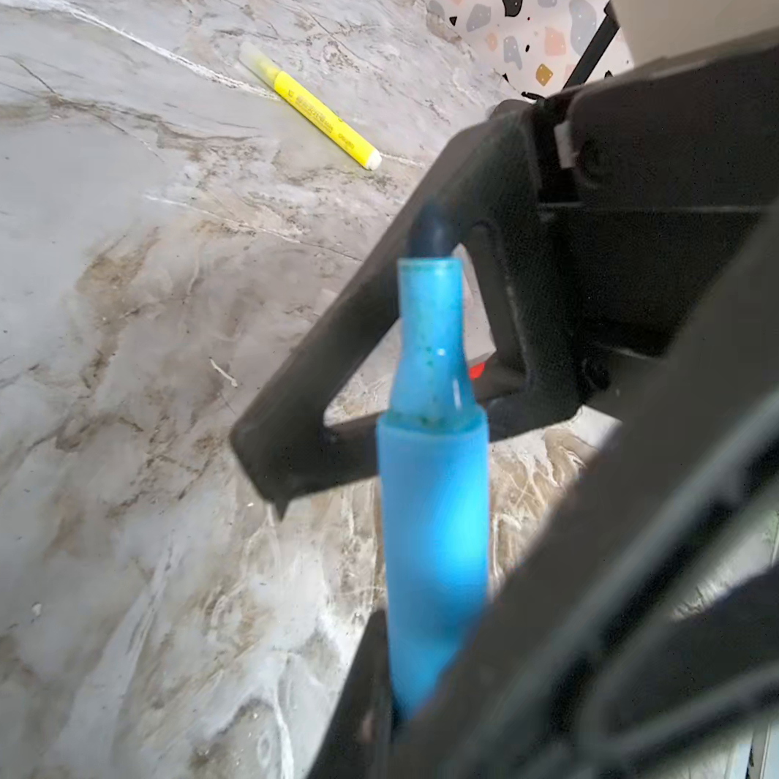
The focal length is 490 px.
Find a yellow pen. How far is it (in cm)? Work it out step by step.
Pixel: (303, 100)
Opposite edges: (241, 47), (378, 165)
Apparent size = √((378 - 241)² + (165 - 47)²) = 181 px
Real size ≈ 13.9 cm
Distance from the camera = focal length × real size / apparent size = 490 × 13.9 / 181 = 37.6 cm
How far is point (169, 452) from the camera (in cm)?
21.5
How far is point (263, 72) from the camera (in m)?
0.38
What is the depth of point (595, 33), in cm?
54.1
